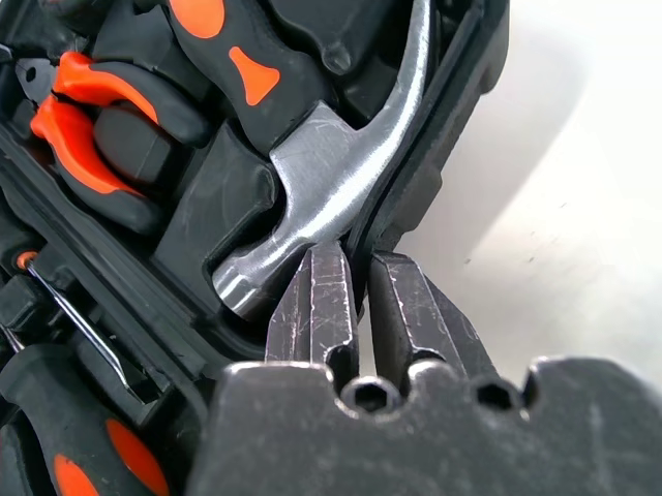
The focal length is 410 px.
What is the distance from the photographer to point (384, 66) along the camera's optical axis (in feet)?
0.328

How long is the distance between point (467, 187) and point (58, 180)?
0.154m

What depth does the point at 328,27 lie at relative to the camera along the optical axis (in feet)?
0.356

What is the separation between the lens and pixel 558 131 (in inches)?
5.27

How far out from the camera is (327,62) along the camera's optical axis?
98 mm

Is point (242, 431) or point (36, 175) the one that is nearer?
point (242, 431)

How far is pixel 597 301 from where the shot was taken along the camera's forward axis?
0.117 meters

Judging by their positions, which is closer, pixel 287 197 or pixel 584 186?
pixel 287 197

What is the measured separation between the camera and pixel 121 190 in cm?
15.0

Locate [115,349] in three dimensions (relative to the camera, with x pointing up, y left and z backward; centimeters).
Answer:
(-3.6, 7.4, -14.2)

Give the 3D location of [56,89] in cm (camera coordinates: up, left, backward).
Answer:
(6.2, 10.7, -16.0)

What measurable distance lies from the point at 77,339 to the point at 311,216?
113 millimetres

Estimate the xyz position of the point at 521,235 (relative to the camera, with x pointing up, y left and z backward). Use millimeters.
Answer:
(4, -61, -129)

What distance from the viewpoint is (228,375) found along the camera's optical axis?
4.6cm

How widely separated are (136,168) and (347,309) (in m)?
0.125

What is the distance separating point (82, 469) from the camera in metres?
0.120

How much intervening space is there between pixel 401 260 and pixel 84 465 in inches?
4.46

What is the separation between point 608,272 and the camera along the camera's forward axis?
0.387 ft

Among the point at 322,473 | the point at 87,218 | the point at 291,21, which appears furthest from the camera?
the point at 87,218

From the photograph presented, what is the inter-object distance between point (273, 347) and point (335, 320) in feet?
0.036

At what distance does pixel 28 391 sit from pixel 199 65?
12.6 centimetres

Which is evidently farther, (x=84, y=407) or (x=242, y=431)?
(x=84, y=407)

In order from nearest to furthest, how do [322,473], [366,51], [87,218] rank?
[322,473] → [366,51] → [87,218]
